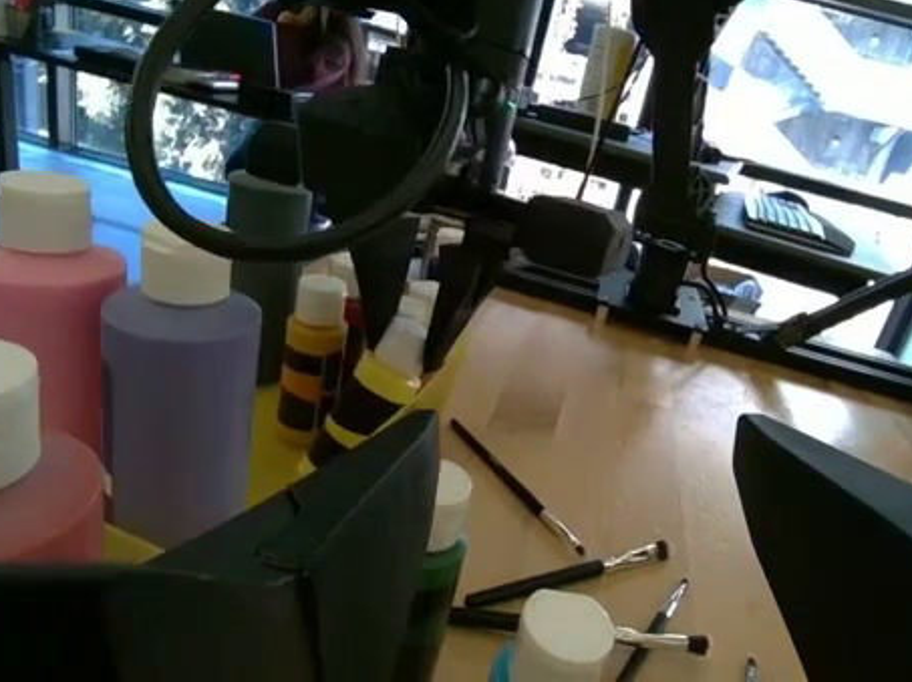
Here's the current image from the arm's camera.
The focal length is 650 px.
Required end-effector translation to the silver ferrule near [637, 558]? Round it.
Go 2 inches right, 8 inches down and 8 inches forward.
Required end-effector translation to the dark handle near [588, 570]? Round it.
Go 1 inch right, 7 inches down and 7 inches forward.
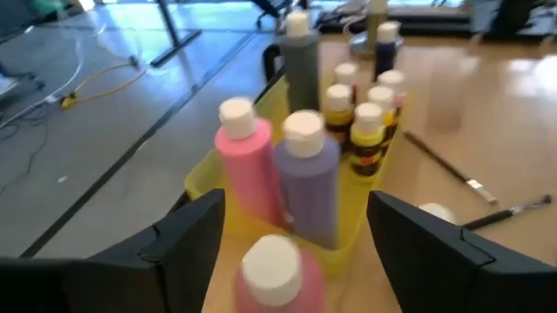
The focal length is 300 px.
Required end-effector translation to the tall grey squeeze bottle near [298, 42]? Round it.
Go 1 inch right, 2 inches up and 11 inches forward.
